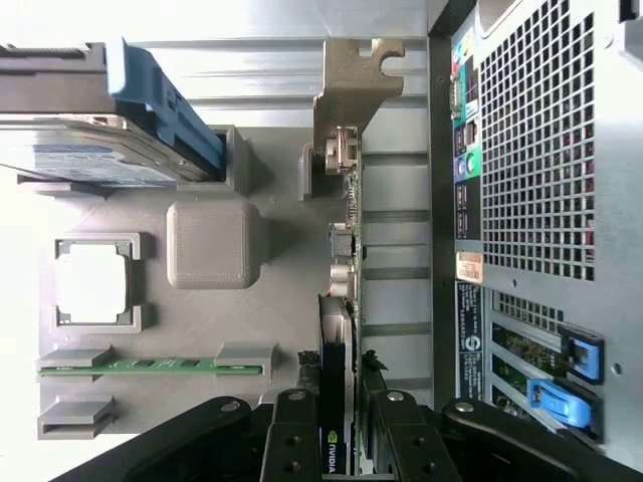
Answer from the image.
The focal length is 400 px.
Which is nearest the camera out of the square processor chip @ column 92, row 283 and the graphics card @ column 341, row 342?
the graphics card
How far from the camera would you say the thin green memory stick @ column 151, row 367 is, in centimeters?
approximately 24.9 cm
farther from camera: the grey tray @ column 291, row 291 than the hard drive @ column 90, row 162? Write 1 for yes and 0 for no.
1
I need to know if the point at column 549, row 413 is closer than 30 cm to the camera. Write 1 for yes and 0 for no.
1
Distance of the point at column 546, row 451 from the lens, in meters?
approximately 0.082 m
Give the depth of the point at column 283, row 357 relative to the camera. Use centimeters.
approximately 27.2 cm
